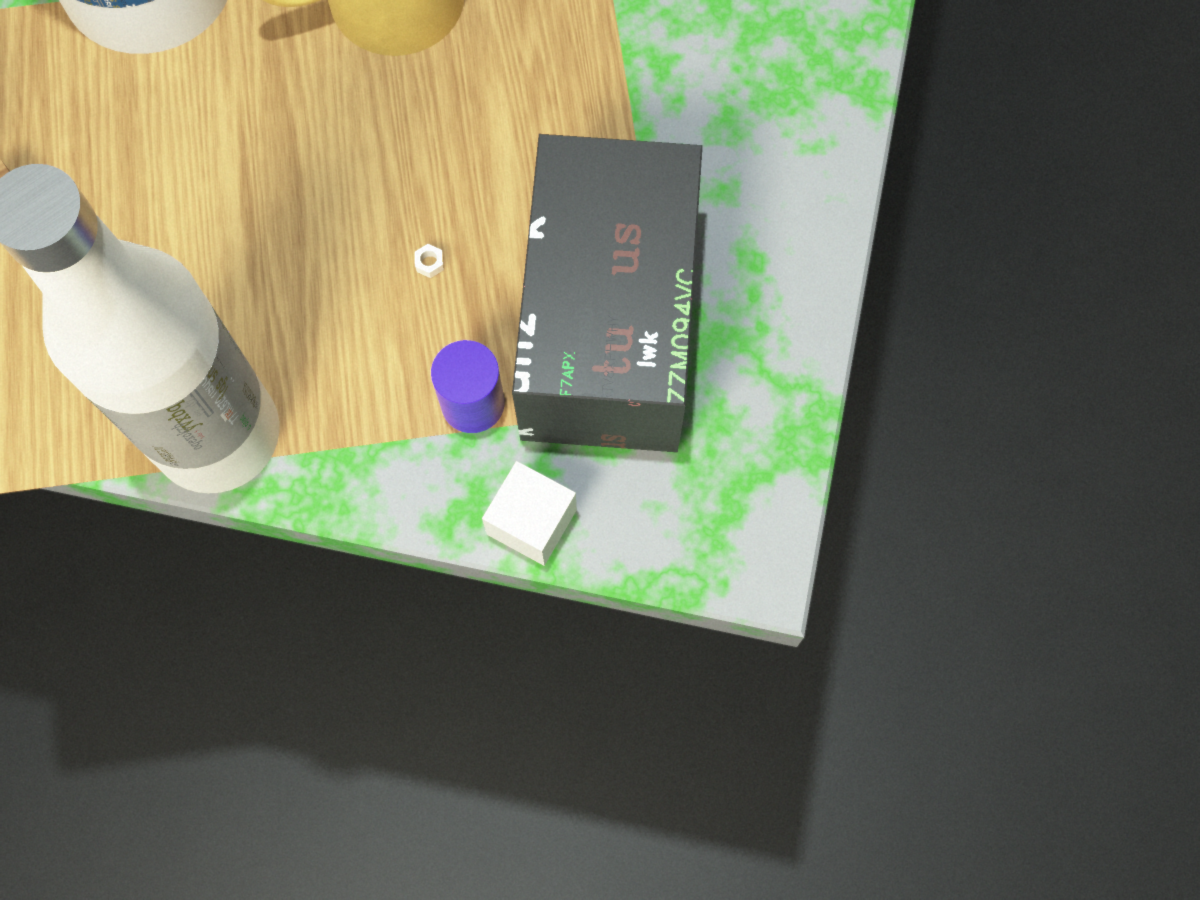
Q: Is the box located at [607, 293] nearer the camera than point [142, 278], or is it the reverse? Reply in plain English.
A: Point [142, 278].
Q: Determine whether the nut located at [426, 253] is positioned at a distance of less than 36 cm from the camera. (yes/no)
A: no
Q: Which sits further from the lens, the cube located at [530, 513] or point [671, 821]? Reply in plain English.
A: The farther one is point [671, 821].
